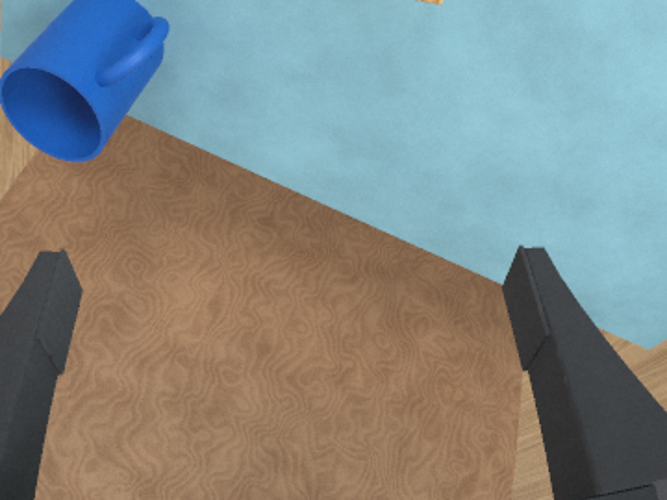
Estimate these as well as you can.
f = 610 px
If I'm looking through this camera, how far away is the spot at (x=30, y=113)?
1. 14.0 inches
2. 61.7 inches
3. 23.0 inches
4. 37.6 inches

1

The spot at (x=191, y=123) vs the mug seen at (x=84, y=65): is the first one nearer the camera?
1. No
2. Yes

1

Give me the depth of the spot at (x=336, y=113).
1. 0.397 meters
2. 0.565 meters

1

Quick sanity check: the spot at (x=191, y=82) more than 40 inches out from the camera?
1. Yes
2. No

2

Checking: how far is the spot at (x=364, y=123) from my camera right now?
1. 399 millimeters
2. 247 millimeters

1

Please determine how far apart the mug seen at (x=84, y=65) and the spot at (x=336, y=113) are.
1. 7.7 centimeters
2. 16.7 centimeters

2

